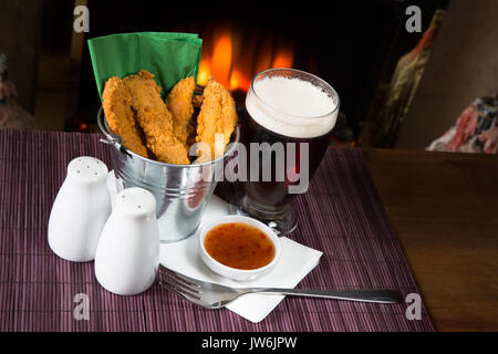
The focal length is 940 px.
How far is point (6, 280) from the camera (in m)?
0.73
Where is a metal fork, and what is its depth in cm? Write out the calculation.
Location: (231, 293)
Opposite edges: (161, 284), (400, 298)
Apparent size = √((400 - 161)² + (298 - 284)²) = 239 px
True size ≈ 19.4 cm
Distance from the camera = focal length × true size / apparent size = 940 × 19.4 / 239 = 76.3 cm
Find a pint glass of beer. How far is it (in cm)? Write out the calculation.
Location: (283, 142)
Opposite edges: (263, 221), (299, 71)
Apparent size = √((299 - 263)² + (221 - 71)²) = 154 px
True size ≈ 13.5 cm
Distance from the camera = focal length × true size / apparent size = 940 × 13.5 / 154 = 82.4 cm
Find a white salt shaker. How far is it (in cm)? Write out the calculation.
Location: (130, 245)
Opposite edges: (121, 294), (138, 188)
Apparent size = √((138 - 121)² + (294 - 188)²) = 107 px
True size ≈ 8.2 cm
Distance from the camera = focal length × true size / apparent size = 940 × 8.2 / 107 = 72.0 cm
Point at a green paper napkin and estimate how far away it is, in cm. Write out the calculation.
Location: (146, 56)
Opposite edges: (91, 58), (199, 55)
Apparent size = √((199 - 91)² + (58 - 55)²) = 108 px
True size ≈ 9.2 cm
Distance from the camera = focal length × true size / apparent size = 940 × 9.2 / 108 = 80.1 cm
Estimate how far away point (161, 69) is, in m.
0.81
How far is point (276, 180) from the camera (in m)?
0.83
